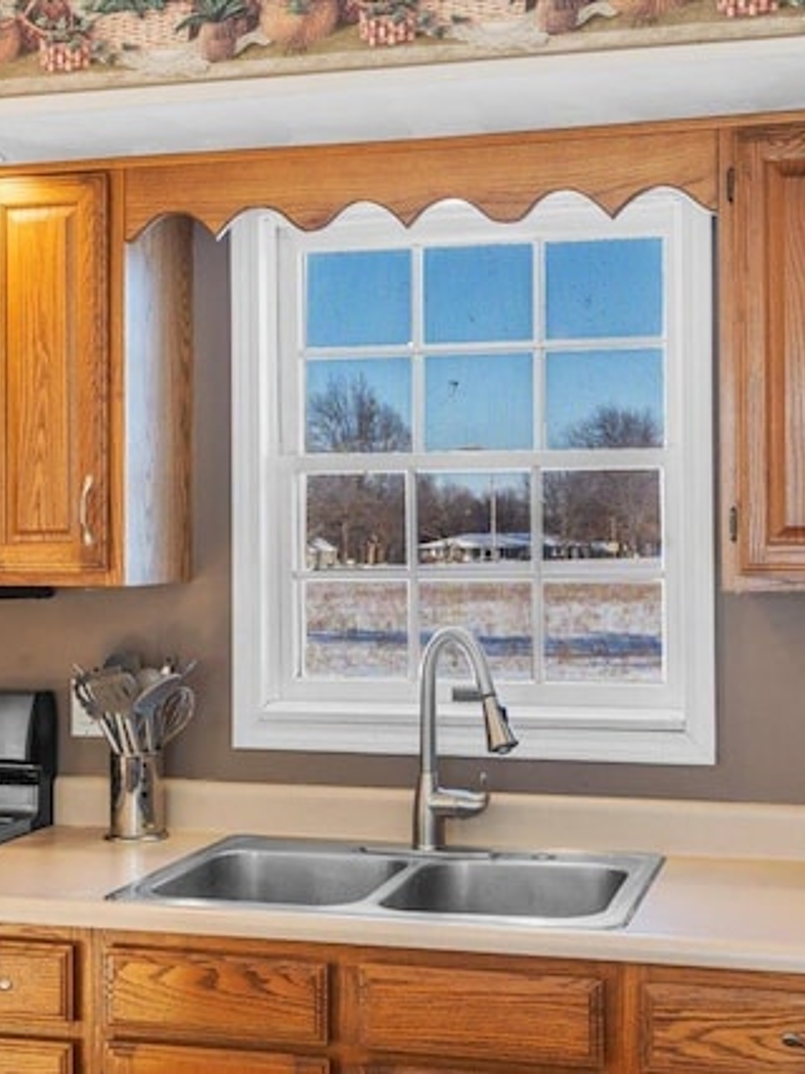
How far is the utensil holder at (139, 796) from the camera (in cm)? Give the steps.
Edges: (136, 755), (136, 840)
Actual size ≈ 15.4 cm
Size in pixels = 840 − 755 = 85 px
Focal length ≈ 1550 px
Distance = focal length × actual size ÷ size in pixels = 1550 × 15.4 ÷ 85 = 280.8 cm
